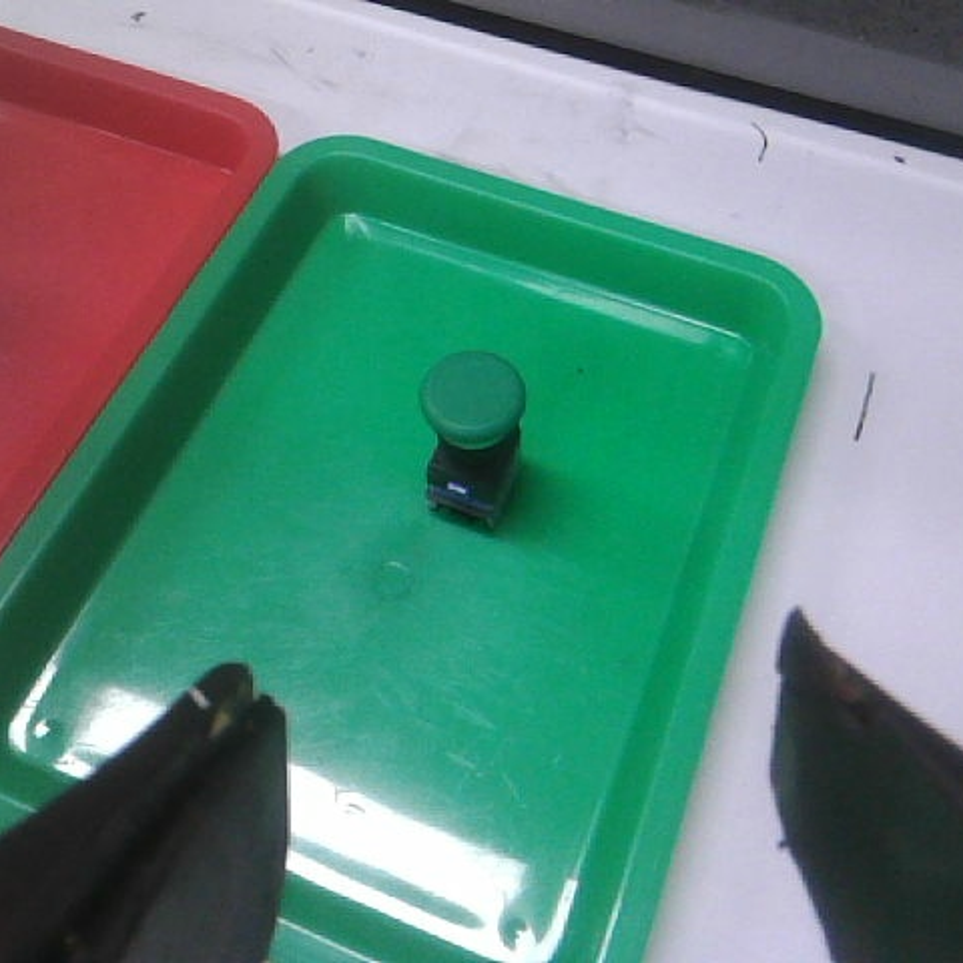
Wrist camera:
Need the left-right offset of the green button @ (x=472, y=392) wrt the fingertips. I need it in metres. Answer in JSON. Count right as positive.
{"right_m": -0.016}
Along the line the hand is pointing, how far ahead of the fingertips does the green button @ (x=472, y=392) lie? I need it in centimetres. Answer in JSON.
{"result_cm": 23.5}
